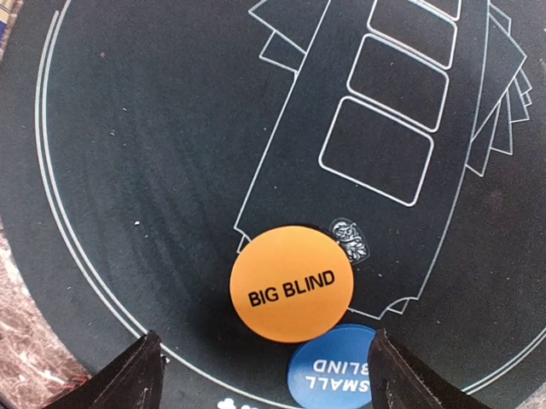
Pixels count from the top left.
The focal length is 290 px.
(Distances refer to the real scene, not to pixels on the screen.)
The distance from pixel (404, 144) to pixel (271, 296) is 8.4cm.
The distance from pixel (184, 377) to pixel (415, 157) is 14.3cm.
The distance from pixel (197, 194) to pixel (341, 19) is 10.2cm.
Measured from the camera, pixel (341, 19) is 11.2cm away.
From the lens, pixel (402, 127) is about 11.3cm away.
From where the picture was taken, pixel (404, 144) is about 11.3cm away.
